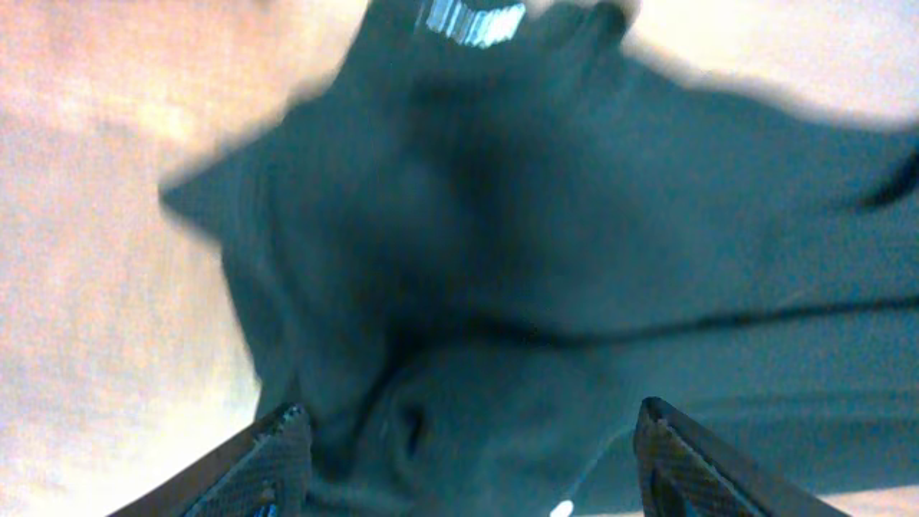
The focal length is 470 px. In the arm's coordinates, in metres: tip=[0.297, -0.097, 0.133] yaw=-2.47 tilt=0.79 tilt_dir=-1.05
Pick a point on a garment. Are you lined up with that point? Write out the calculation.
Garment: pixel (543, 237)
Where the gripper would land if lowered straight down: (414, 417)
Error right in the image ≈ 0.069 m
Error up in the image ≈ 0.098 m
Image right, in the arm's axes = (cos(yaw), sin(yaw)) = (cos(-2.47), sin(-2.47)) = (-0.783, -0.622)
Image up, in the arm's axes = (-sin(yaw), cos(yaw)) = (0.622, -0.783)
Move = error right * image right + error up * image up = 0.069 * (-0.783, -0.622) + 0.098 * (0.622, -0.783) = (0.007, -0.120) m
New position = tip + move = (0.297, -0.097) + (0.007, -0.120) = (0.304, -0.217) m
Distance to move = sqrt(0.007^2 + (-0.120)^2) = 0.120 m
Lined up (within 0.02 m)? 0.120 >= 0.02, so no
